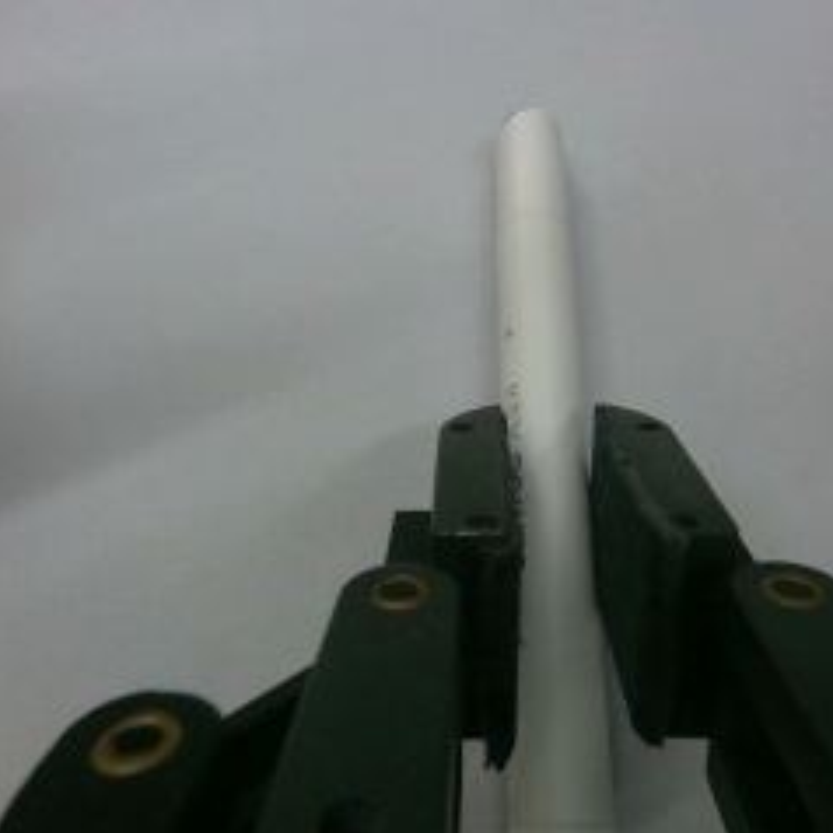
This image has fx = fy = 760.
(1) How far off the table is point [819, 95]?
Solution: Around 0.000 m.
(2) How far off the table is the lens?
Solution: Around 0.107 m.
